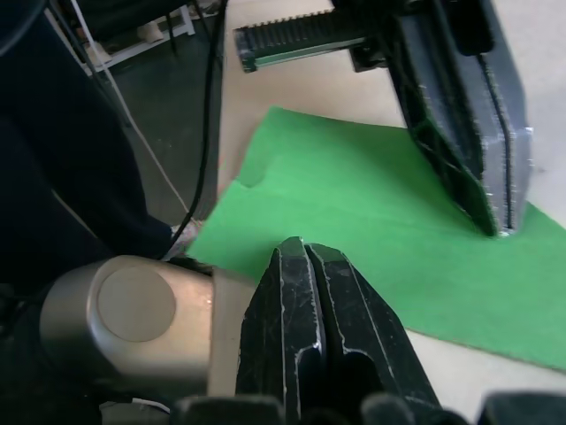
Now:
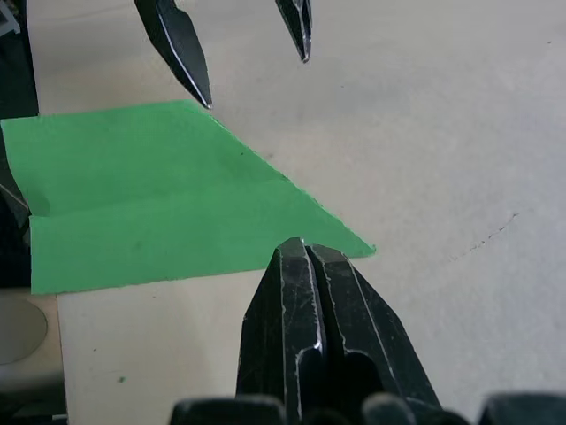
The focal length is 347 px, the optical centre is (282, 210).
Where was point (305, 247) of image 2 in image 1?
on the gripper
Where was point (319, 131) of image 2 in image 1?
out of view
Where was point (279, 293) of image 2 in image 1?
on the gripper
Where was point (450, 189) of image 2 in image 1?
out of view
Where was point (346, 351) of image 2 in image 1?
on the gripper
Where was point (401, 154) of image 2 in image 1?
out of view
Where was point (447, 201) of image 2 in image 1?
out of view
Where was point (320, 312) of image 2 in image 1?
on the gripper
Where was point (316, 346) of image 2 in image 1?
on the gripper
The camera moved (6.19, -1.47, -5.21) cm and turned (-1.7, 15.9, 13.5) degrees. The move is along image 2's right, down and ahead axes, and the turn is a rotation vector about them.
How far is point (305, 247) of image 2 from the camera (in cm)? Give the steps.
In image 1: it moves with the camera, so can't triangulate
Depth ≈ 8.5 cm
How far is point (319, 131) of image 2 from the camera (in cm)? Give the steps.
In image 1: out of view, so can't triangulate
Depth ≈ 18.5 cm
